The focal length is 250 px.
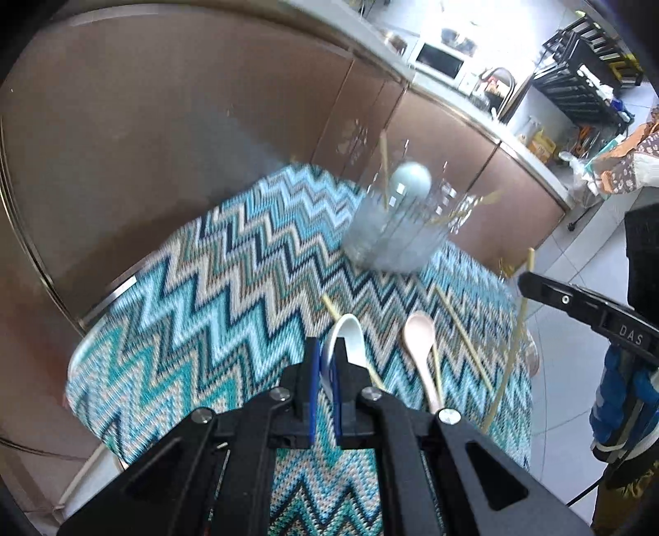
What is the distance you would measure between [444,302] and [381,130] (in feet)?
2.81

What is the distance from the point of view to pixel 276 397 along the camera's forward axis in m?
0.08

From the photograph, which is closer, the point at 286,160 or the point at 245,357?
the point at 245,357

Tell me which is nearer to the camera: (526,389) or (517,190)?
(526,389)

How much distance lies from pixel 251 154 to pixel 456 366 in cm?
42.5

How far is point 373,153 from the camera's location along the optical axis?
1.04 meters

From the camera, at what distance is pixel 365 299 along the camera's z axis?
1.041ft

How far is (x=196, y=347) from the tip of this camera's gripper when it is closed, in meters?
0.14

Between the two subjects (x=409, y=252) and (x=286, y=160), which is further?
(x=286, y=160)

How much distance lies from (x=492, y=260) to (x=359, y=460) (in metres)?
1.16

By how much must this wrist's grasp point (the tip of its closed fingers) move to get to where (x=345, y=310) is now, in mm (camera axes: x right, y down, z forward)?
(24, 4, 163)

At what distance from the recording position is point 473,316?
377 millimetres

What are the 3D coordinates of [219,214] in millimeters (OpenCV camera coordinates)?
(-146, -87, 320)

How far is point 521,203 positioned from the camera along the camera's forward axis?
821 millimetres

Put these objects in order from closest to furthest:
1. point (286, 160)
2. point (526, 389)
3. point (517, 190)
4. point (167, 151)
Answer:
point (167, 151), point (526, 389), point (286, 160), point (517, 190)

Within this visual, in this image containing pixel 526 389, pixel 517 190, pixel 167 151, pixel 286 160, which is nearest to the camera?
pixel 167 151

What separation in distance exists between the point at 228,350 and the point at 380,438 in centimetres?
18.6

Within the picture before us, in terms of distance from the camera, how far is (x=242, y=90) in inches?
9.15

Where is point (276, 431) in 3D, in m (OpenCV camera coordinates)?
(-0.015, 0.046, 0.065)

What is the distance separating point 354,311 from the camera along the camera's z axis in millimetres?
297

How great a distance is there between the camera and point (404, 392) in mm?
247

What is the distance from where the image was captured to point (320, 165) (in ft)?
2.03

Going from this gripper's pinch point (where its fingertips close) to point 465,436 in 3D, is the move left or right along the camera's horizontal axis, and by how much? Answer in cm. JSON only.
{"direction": "right", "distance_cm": 3.8}

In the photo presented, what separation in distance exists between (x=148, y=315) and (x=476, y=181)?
115.4cm

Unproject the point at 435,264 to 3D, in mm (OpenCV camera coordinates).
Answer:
(203, -25, 439)

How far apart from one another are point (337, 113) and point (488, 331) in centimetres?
55.1

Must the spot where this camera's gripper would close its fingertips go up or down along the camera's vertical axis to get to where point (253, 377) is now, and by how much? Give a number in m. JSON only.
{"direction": "down", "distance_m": 0.054}
